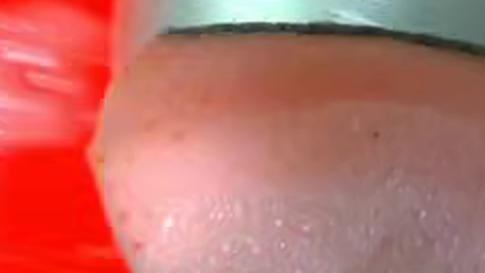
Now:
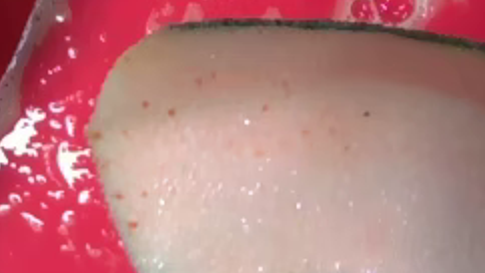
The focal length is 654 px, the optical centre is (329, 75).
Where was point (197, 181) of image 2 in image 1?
moved
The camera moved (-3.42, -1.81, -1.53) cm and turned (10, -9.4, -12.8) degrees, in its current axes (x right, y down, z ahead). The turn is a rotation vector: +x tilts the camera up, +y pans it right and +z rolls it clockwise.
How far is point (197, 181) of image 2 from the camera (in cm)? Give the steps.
In image 1: it moved, so can't triangulate
Depth ~ 6.8 cm
